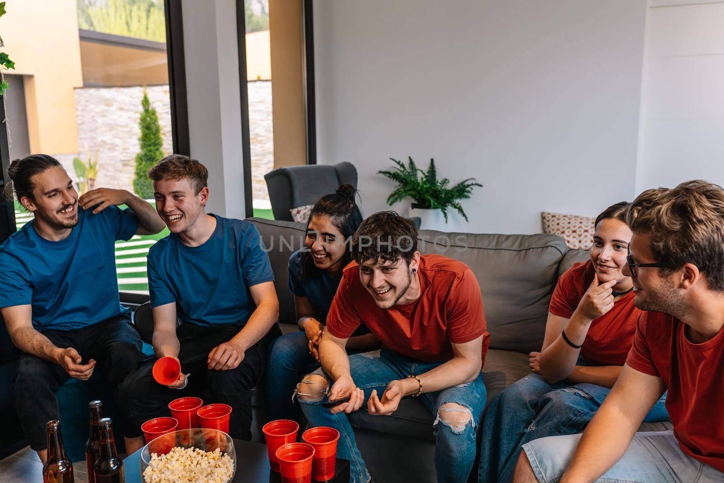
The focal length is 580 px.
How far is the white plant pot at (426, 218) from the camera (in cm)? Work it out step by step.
Opposite edges: (409, 216), (444, 217)
Actual span ≈ 27.8 cm
Apparent span = sqrt((444 - 409)^2 + (217 - 216)^2) = 35 px
Distance from the camera = focal length * actual span / apparent span = 580 * 27.8 / 35 = 460.7 cm
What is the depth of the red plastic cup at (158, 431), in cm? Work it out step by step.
Opposite edges: (159, 417), (159, 454)
Actual span ≈ 9.1 cm
Apparent span = 454 - 417 = 37 px
Distance from the camera = focal length * actual span / apparent span = 580 * 9.1 / 37 = 142.6 cm
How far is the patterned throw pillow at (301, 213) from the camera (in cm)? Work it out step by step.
Opposite edges: (289, 210), (311, 210)
Actual span ≈ 12.9 cm
Apparent span = 311 - 289 = 22 px
Distance from the camera = focal length * actual span / apparent span = 580 * 12.9 / 22 = 340.1 cm
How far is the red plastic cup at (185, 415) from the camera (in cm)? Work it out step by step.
Opposite edges: (168, 404), (202, 404)
Actual span ≈ 8.9 cm
Apparent span = 202 - 168 = 34 px
Distance from the camera = focal length * actual span / apparent span = 580 * 8.9 / 34 = 151.8 cm
